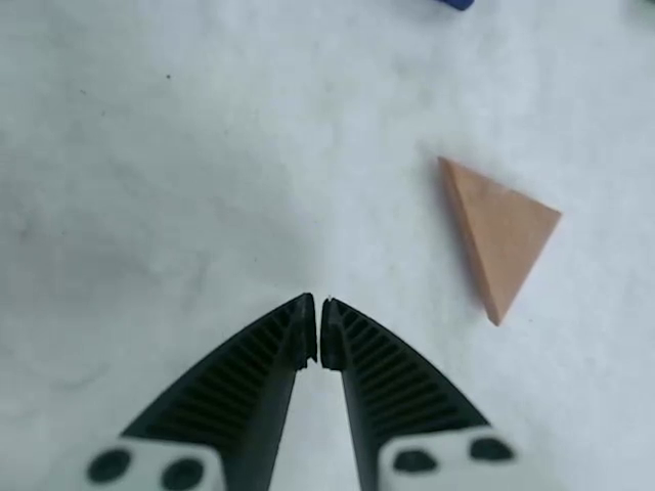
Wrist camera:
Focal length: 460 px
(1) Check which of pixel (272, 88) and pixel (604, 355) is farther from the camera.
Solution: pixel (604, 355)
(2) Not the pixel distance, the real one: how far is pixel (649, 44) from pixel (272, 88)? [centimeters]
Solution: 10.6
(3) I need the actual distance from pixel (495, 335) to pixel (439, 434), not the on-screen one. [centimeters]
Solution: 8.2
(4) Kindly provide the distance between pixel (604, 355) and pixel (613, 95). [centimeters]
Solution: 8.5
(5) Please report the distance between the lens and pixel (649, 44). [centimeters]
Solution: 12.9
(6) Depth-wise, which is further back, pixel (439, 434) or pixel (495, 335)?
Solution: pixel (495, 335)
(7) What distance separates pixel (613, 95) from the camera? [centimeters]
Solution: 13.2
